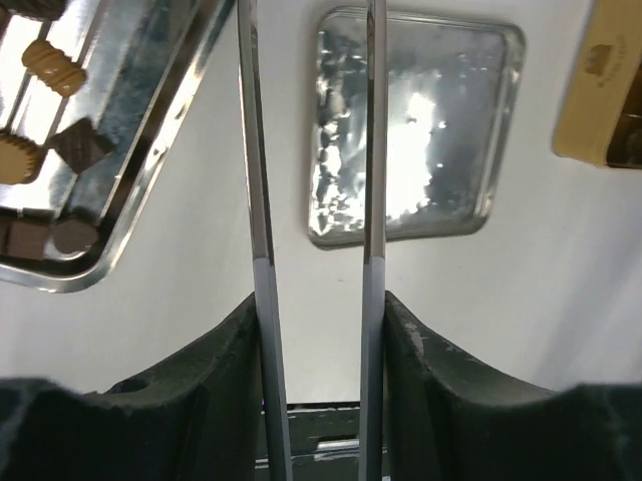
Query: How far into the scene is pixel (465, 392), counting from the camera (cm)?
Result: 6 centimeters
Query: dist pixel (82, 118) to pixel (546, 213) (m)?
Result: 0.43 meters
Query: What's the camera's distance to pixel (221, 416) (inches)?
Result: 3 inches
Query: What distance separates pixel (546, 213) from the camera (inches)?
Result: 18 inches
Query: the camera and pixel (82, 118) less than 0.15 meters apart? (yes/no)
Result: no
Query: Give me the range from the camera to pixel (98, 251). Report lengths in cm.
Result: 30 centimeters
